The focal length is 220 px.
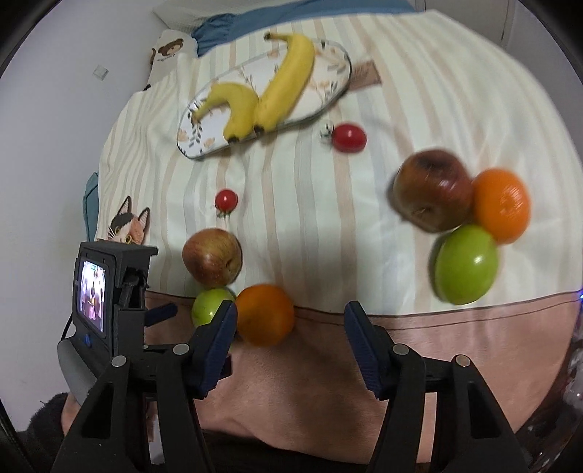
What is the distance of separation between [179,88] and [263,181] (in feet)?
0.966

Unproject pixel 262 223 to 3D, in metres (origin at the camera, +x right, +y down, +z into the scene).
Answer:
(-0.026, -0.022, 0.207)

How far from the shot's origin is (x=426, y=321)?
14.1cm

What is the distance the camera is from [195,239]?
0.210 meters

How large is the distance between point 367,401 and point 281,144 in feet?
0.850

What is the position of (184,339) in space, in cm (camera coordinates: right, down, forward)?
(-12.8, 11.2, 23.4)

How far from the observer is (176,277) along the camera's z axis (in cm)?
24.0

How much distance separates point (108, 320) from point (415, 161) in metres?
0.222

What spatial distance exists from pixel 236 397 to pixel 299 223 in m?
0.197

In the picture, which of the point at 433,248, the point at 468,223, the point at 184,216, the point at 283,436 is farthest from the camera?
the point at 184,216

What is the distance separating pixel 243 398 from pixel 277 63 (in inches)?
16.58

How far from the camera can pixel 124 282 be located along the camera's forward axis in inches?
4.46

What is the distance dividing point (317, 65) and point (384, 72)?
0.088 metres

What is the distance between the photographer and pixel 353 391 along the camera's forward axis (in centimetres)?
16.4

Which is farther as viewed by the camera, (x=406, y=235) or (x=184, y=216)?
(x=184, y=216)

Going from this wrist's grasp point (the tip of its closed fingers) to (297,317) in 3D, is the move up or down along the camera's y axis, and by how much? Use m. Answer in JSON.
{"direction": "down", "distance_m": 0.027}

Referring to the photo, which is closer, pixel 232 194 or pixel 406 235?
pixel 406 235

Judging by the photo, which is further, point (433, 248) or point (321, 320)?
point (321, 320)

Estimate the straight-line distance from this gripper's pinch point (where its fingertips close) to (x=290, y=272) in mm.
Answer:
66

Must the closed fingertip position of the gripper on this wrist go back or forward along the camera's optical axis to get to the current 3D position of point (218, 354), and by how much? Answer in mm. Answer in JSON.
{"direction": "back", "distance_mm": 50}

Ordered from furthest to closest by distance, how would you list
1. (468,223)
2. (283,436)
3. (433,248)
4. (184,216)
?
(184,216) > (283,436) > (433,248) > (468,223)

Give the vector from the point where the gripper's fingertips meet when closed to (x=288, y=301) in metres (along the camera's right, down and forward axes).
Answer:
(-0.003, 0.012, 0.069)

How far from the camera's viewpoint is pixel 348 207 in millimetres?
174

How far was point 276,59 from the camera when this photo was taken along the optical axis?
0.235 meters

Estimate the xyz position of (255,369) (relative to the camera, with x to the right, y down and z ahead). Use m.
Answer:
(-0.034, 0.121, 0.195)

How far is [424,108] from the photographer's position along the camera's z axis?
14.6cm

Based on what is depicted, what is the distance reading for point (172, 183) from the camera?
0.857 ft
